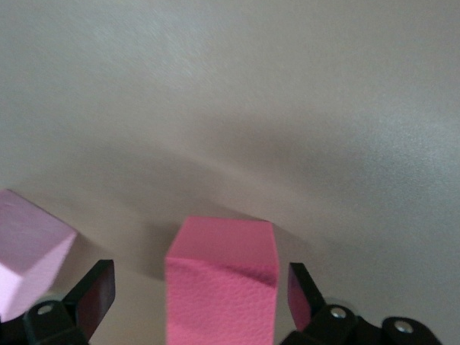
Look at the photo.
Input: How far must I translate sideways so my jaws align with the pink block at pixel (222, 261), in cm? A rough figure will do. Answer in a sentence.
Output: The left-right offset of the pink block at pixel (222, 261) with respect to the end effector is 1 cm to the right.
